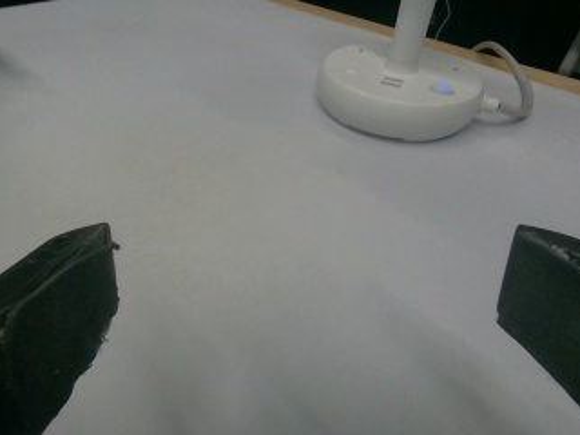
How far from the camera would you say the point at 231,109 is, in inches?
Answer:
Approx. 11.5 in
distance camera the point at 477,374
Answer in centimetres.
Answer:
Approx. 15.3 cm
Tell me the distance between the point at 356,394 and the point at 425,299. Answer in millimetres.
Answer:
Approx. 56 mm
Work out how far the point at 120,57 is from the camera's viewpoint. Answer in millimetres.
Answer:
Approx. 353 mm
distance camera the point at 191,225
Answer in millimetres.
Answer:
Approx. 199 mm
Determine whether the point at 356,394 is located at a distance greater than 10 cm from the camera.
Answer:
Yes
